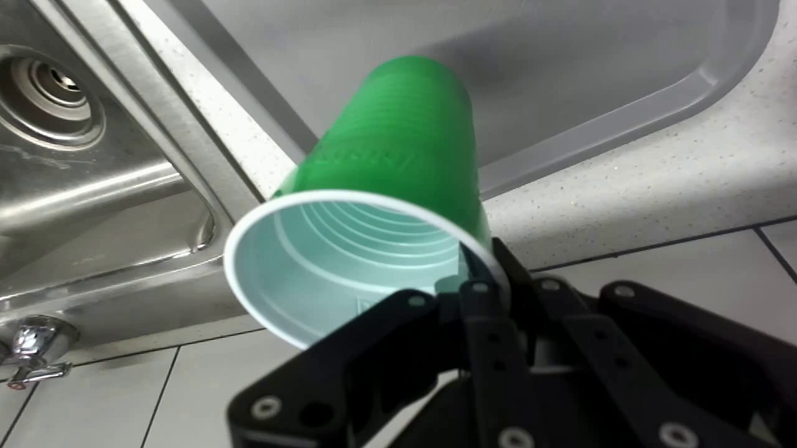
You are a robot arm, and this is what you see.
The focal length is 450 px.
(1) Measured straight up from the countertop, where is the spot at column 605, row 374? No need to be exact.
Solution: 24 centimetres
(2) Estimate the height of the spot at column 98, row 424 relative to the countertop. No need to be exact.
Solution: 8 centimetres
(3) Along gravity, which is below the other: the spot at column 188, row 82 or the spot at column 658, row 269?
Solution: the spot at column 188, row 82
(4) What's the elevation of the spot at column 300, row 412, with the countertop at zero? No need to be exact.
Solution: 25 centimetres
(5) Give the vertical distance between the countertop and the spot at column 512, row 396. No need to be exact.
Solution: 25 centimetres
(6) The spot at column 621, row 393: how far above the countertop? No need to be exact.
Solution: 25 centimetres
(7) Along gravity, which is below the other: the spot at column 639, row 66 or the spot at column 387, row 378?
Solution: the spot at column 639, row 66
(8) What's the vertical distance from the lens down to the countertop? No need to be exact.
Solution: 28 centimetres
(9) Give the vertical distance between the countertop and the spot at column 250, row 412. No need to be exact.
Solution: 25 centimetres
